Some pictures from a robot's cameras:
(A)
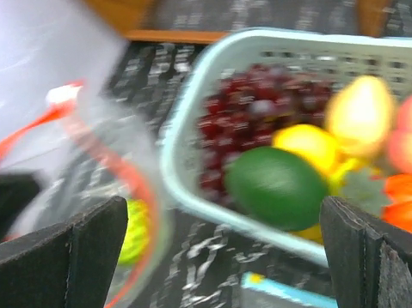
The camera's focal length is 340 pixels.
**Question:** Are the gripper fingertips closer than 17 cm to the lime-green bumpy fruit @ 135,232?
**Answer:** yes

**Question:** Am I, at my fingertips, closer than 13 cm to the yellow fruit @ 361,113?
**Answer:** no

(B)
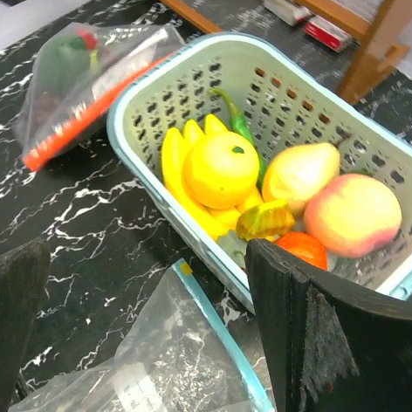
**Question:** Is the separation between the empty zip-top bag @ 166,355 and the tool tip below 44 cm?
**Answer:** yes

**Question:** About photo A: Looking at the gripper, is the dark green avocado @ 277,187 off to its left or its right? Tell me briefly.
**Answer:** Looks like right.

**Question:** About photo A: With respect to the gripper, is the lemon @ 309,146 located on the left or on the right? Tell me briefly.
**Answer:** Easy: right.

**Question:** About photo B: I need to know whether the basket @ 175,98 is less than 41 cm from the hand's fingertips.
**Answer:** yes

